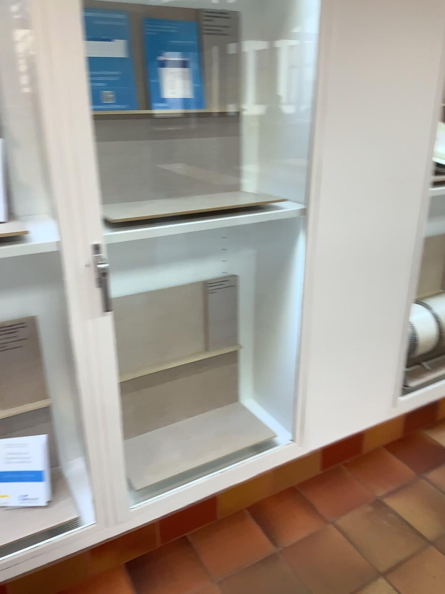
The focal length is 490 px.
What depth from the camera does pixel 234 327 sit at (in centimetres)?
216

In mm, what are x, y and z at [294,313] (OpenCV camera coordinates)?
(275, 86, 1858)

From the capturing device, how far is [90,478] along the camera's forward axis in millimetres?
1677

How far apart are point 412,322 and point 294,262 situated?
78 cm

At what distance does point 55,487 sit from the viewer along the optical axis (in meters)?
1.71

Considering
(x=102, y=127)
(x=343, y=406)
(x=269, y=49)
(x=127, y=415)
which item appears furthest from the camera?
(x=343, y=406)

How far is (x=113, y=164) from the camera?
64.7 inches

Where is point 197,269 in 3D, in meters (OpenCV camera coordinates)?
(-0.10, -0.09, 1.97)

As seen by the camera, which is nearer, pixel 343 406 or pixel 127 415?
pixel 127 415

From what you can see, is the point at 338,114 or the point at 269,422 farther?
the point at 269,422

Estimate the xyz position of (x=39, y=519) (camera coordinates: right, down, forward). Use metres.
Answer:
(-0.59, 0.74, 1.58)

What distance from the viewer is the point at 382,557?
170 cm

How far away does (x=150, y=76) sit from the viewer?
1.61 meters

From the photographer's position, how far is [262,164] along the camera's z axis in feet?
6.13

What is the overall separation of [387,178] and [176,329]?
0.99m

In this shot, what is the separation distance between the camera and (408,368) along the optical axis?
234 centimetres

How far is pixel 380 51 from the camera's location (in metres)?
1.61

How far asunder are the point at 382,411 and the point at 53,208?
5.66 ft

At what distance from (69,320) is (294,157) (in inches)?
38.9

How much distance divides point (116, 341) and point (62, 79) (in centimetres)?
98

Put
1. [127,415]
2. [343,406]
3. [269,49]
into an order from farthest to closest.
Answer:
[343,406]
[127,415]
[269,49]

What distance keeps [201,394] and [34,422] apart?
2.27ft

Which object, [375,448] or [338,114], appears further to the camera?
[375,448]
